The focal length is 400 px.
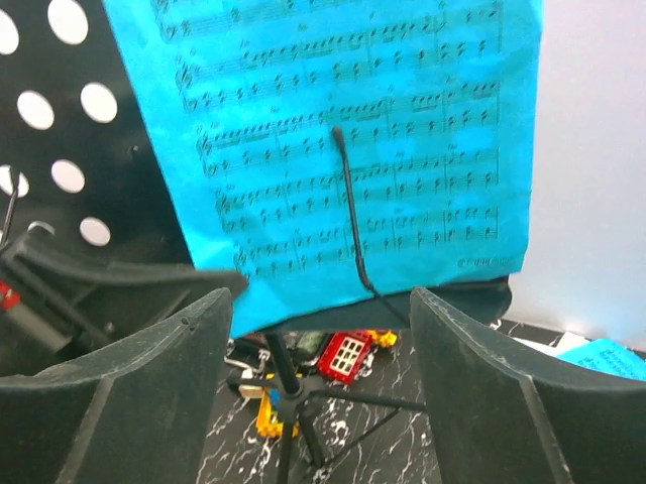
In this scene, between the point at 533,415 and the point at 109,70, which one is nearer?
the point at 533,415

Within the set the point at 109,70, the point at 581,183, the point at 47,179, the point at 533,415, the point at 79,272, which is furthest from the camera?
the point at 581,183

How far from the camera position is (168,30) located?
0.655 ft

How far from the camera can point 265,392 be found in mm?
680

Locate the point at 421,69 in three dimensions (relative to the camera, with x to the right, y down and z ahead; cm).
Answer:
(5.1, -9.2, 20.4)

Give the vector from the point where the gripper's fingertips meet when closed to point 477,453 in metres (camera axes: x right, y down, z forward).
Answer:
(0.035, 0.025, -0.065)

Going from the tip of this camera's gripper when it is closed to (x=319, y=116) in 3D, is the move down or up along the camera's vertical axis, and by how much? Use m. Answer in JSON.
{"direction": "up", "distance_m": 0.092}

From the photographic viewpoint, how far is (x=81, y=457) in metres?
0.062

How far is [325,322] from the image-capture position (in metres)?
0.270

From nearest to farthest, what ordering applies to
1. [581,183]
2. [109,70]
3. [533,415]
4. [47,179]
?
[533,415], [109,70], [47,179], [581,183]

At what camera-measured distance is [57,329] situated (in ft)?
0.609

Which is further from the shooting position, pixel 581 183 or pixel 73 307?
pixel 581 183

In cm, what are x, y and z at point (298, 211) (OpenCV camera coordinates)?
(-1.6, -2.2, 24.7)

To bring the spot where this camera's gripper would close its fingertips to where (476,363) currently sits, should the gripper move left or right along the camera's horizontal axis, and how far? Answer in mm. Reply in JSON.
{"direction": "right", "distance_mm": 34}

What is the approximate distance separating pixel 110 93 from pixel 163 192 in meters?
0.064

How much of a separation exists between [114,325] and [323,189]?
0.455 ft

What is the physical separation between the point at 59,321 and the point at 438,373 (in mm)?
177

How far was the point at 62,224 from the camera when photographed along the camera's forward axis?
0.276 meters

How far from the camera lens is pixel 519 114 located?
0.213m

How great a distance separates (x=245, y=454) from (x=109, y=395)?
2.208ft

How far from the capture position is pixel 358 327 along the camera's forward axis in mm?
263

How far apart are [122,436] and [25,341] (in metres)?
0.145

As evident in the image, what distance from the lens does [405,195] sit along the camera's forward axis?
24.0cm

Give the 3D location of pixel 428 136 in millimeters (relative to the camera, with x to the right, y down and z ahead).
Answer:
(59, -62, 222)

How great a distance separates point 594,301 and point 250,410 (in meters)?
0.632

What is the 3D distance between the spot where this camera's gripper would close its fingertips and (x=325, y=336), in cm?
64.3
